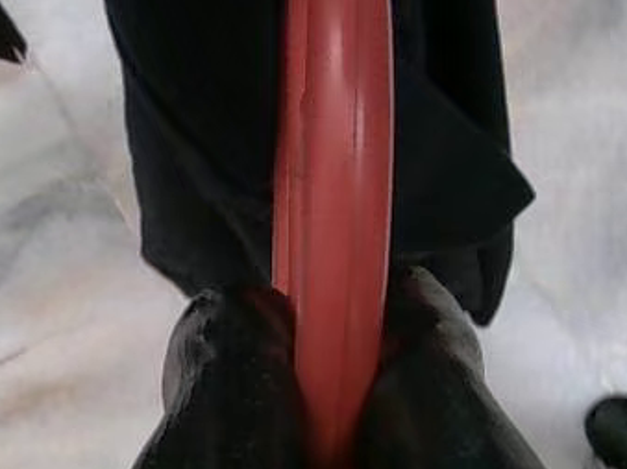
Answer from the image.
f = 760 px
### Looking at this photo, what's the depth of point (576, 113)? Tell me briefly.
Approximately 82.5 cm.

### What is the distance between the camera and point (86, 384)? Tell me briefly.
Close to 80.7 cm.

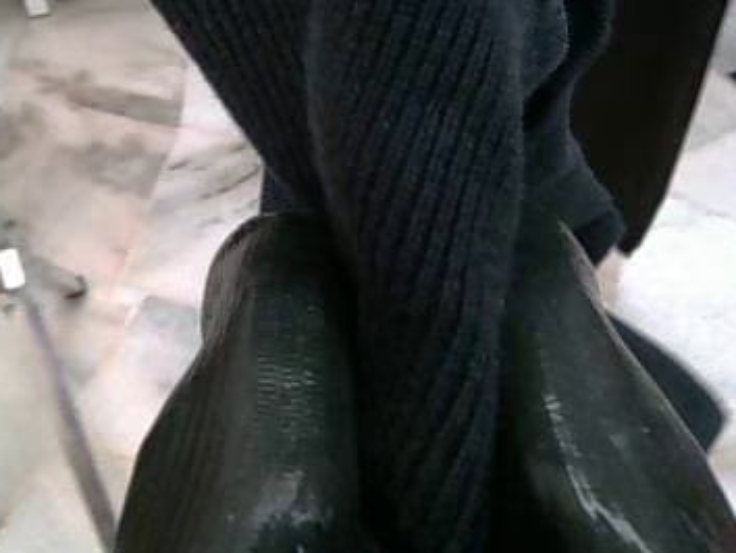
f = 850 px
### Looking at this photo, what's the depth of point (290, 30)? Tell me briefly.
Approximately 7.2 cm.

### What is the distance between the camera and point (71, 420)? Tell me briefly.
Close to 71.4 cm.

